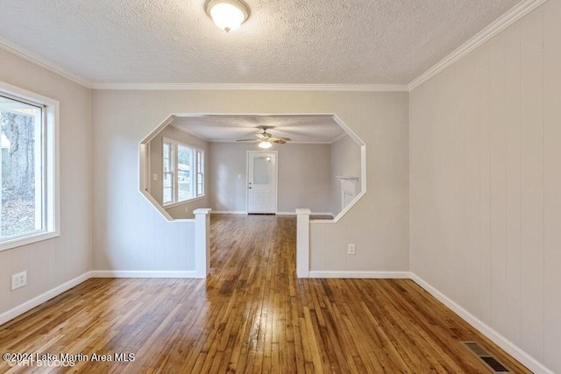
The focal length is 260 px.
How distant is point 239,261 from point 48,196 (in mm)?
2361

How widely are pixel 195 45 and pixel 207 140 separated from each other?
19.0ft

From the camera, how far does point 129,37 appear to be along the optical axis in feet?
6.90

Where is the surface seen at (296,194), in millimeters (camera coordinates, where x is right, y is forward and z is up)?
(516, 8195, -251)

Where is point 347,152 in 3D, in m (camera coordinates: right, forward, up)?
(1.62, 6.20, 0.82)

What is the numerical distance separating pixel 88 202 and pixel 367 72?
3.59 m

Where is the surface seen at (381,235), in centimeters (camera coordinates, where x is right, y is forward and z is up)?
(127, 322, -60)

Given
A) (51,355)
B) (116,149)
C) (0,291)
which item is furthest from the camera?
(116,149)

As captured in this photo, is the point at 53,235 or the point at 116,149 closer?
the point at 53,235

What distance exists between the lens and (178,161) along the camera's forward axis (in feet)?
19.0

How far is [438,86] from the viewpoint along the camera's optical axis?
263 cm

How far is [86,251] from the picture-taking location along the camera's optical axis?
3.12m

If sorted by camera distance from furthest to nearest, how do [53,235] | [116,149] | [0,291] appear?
1. [116,149]
2. [53,235]
3. [0,291]

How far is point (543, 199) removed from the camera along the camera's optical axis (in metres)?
1.59

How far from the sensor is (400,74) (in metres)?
2.83

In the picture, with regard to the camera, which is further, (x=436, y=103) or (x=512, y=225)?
(x=436, y=103)

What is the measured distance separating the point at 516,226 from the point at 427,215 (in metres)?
1.08

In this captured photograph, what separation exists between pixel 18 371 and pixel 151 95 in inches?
109

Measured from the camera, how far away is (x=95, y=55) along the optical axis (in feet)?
7.93

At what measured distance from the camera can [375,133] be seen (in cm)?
320

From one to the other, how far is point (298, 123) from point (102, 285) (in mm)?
4159

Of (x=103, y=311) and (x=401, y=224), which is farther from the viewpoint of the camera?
(x=401, y=224)

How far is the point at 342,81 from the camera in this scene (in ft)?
9.98
